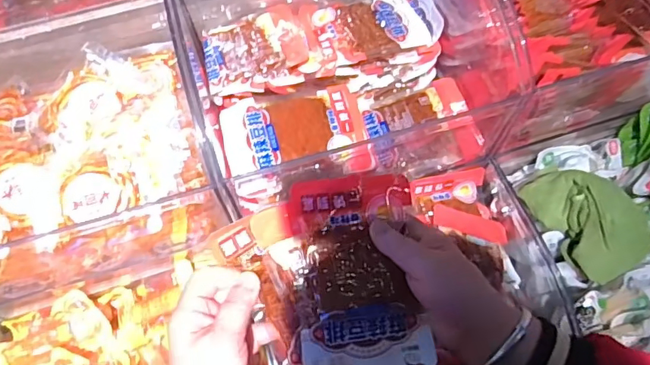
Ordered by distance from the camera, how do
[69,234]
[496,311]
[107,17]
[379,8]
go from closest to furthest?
[496,311] < [69,234] < [107,17] < [379,8]

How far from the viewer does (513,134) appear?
0.527 meters

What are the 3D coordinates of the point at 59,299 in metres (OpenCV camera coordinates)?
(-0.297, 0.130, 0.521)

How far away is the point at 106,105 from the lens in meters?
0.498

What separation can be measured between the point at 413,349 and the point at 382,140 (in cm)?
24.0

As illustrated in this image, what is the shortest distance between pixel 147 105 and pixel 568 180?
45.5 cm

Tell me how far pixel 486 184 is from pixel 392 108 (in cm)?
14.6

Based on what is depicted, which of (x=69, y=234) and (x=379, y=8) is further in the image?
(x=379, y=8)

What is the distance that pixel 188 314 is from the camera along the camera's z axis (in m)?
0.321

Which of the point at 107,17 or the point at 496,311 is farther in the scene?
the point at 107,17

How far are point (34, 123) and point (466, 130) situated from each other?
48.0 centimetres

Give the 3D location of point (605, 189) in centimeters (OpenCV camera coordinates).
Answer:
(28.5, 0.6, 49.8)

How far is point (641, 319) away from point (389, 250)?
1.184 ft

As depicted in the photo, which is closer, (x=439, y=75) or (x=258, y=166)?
(x=258, y=166)

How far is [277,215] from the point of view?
1.157 ft

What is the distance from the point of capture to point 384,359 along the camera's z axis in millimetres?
356

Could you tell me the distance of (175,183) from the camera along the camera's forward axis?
48.2 centimetres

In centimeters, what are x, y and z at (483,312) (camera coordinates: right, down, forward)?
(10.9, 8.9, 33.6)

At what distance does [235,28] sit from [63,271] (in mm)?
333

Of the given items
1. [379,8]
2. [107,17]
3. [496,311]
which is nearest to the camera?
[496,311]

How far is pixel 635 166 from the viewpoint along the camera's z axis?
23.06 inches

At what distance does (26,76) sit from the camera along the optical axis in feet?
1.795

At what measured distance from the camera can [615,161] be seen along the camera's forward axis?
23.53 inches
